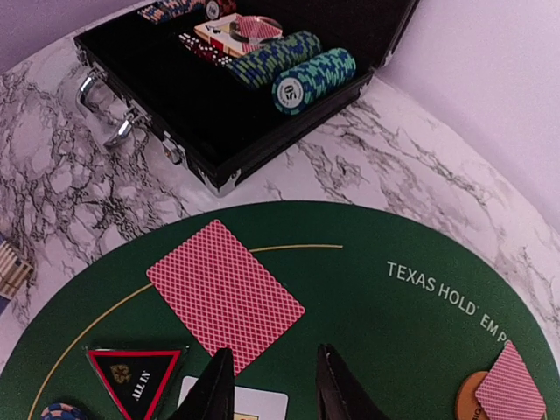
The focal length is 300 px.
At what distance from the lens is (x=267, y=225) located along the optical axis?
0.21m

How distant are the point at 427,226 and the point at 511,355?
0.447ft

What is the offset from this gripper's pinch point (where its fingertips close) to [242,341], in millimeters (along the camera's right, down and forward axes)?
(-19, 29, 76)

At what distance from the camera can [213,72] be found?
0.898 feet

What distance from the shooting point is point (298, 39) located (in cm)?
26.8

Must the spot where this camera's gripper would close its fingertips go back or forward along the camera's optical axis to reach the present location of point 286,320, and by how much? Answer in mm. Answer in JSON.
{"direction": "forward", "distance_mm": 86}

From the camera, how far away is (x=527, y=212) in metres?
0.25

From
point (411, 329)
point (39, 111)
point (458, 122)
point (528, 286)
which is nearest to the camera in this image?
point (411, 329)

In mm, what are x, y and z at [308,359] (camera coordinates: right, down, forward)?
(22, 92, 168)

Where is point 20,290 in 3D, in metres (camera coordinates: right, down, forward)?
(-0.188, 0.061, 0.165)

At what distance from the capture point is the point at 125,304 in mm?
172

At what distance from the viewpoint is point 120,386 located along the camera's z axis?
0.451 feet

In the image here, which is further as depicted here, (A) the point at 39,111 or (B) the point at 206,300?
(A) the point at 39,111

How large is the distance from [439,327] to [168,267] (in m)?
0.20

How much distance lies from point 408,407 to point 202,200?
0.675ft

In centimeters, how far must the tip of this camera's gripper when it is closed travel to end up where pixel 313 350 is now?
8.9

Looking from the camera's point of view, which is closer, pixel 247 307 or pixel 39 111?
pixel 247 307

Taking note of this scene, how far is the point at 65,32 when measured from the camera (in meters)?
0.35

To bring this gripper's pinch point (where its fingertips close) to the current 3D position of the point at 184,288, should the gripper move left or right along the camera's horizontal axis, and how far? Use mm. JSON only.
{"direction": "left", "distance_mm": 58}

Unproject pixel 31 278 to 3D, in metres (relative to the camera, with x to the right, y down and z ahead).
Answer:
(-0.180, 0.053, 0.170)

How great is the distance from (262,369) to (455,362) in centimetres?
13.9

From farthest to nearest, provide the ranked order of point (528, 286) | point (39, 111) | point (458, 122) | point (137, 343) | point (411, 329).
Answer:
1. point (458, 122)
2. point (39, 111)
3. point (528, 286)
4. point (411, 329)
5. point (137, 343)

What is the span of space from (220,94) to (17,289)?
0.777 ft

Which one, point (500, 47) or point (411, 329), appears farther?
point (500, 47)

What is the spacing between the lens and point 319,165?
0.25 metres

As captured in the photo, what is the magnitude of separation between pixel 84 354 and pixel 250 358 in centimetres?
10.8

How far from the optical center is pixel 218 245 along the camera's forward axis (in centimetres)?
20.0
